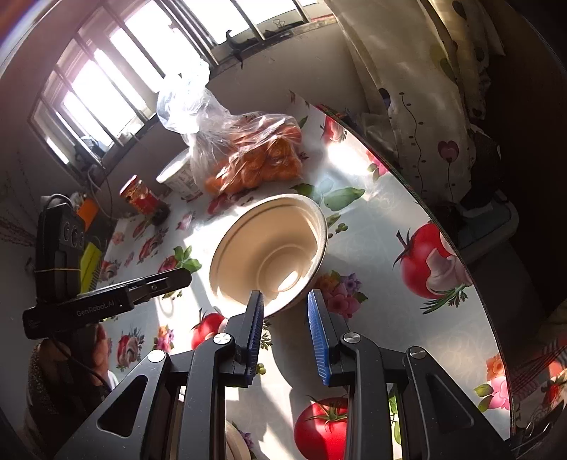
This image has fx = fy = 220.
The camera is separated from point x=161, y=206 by 48.6 centimeters.
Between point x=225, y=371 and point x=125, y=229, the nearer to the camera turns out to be point x=225, y=371.
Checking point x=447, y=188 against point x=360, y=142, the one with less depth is point x=360, y=142.
